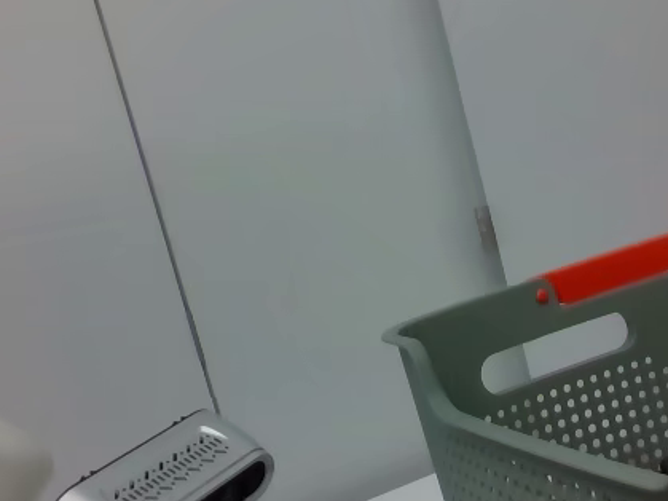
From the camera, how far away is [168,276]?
84.9 centimetres

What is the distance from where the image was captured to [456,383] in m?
0.60

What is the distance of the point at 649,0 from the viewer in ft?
2.23

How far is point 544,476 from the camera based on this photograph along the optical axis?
0.42 meters

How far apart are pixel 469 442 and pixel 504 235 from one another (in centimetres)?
45.5

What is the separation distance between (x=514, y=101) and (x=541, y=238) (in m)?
0.12

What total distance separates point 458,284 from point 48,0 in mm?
447

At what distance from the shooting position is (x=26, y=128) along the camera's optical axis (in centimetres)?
81.0

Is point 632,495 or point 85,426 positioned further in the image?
point 85,426

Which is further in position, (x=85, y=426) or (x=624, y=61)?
(x=85, y=426)

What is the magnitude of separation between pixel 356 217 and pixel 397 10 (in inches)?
7.78

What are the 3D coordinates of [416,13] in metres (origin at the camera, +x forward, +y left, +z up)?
(0.914, -0.078, 0.223)

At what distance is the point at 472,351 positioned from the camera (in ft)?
1.99

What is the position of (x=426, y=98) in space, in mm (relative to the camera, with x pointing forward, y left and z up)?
(920, -88, 145)

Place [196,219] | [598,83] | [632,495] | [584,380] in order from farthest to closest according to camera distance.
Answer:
1. [196,219]
2. [598,83]
3. [584,380]
4. [632,495]

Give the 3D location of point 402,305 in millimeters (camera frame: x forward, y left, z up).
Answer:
(918, -65, -53)

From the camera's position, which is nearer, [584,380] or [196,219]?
[584,380]

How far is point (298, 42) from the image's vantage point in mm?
882

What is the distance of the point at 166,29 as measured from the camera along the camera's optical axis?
2.771ft

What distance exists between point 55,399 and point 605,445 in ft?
1.49

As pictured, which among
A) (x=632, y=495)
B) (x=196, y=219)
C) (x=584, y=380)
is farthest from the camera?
(x=196, y=219)

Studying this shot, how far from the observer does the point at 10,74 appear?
31.70 inches

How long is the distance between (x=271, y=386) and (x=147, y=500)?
1.514ft
